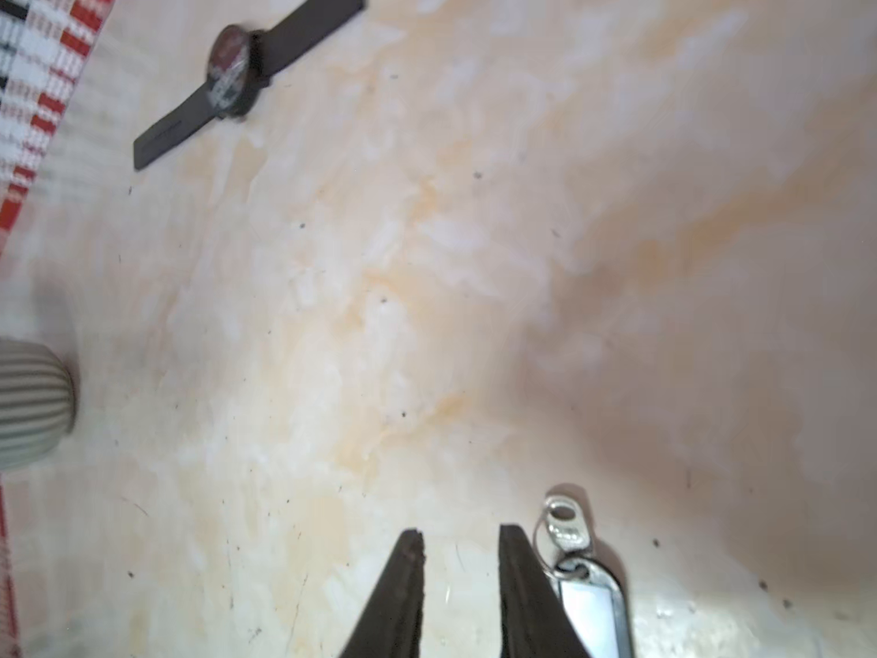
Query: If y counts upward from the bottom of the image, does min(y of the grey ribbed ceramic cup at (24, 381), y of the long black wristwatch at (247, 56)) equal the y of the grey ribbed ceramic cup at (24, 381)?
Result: yes
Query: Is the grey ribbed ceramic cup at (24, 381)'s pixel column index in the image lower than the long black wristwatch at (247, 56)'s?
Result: yes
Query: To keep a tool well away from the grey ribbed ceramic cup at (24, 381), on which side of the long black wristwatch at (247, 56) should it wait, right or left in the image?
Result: right
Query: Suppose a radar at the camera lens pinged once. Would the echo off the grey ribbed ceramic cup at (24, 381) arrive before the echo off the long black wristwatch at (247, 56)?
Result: no
